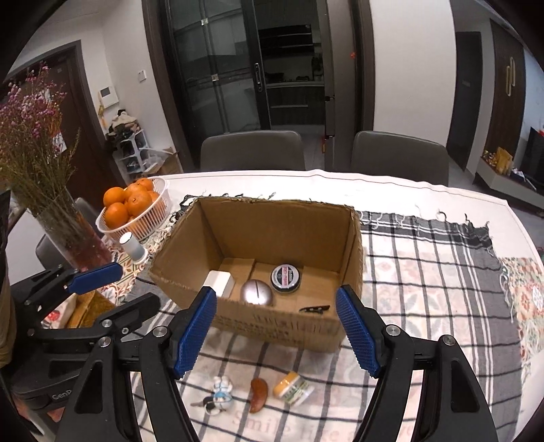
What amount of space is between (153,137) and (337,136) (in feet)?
5.21

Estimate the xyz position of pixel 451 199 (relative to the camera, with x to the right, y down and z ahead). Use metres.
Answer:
(0.530, -0.104, 0.460)

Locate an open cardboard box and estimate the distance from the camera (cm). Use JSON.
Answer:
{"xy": [272, 326], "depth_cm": 20.5}

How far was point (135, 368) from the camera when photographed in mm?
57

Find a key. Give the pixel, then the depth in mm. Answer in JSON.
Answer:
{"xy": [219, 396], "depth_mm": 209}

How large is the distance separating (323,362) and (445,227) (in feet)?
1.40

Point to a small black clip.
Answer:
(315, 308)

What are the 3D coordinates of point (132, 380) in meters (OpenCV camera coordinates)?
(-0.247, 0.255, 0.232)

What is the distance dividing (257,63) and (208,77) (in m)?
0.40

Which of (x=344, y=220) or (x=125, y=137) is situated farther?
(x=125, y=137)

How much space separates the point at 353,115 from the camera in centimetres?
130.4

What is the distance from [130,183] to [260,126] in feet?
4.42

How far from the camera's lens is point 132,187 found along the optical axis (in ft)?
1.52

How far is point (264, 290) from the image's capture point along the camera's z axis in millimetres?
317

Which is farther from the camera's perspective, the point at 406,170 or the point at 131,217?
the point at 406,170

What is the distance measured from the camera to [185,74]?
117.0 cm

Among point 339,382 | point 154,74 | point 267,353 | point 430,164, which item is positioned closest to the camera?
point 339,382

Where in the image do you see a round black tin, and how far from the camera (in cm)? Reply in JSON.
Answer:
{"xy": [286, 278], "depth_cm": 33.3}

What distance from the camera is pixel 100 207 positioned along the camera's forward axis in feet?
4.52

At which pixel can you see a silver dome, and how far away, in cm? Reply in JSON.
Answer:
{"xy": [257, 293], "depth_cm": 31.3}

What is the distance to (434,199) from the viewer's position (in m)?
0.47

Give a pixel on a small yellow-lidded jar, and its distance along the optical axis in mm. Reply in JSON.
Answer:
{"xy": [293, 388], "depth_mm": 202}

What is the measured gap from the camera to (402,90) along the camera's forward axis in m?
0.89
